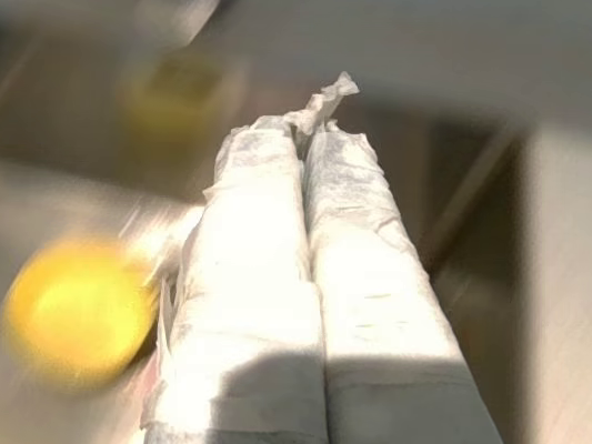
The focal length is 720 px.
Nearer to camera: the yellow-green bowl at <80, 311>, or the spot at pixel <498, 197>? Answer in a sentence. Between the spot at pixel <498, 197> and the yellow-green bowl at <80, 311>, the nearer to the camera turns out to be the spot at pixel <498, 197>.
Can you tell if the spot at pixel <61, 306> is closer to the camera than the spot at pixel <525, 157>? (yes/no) no
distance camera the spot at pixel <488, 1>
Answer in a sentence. From where the picture was taken, the spot at pixel <488, 1> is about 49.7 centimeters away.
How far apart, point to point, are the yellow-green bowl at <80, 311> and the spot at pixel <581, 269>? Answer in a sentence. As the crow flies, the yellow-green bowl at <80, 311> to the spot at pixel <581, 269> is 38.3 centimeters.
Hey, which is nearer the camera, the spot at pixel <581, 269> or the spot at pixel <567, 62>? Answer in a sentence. In the comparison between the spot at pixel <581, 269> and the spot at pixel <567, 62>, the closer to the camera is the spot at pixel <581, 269>.
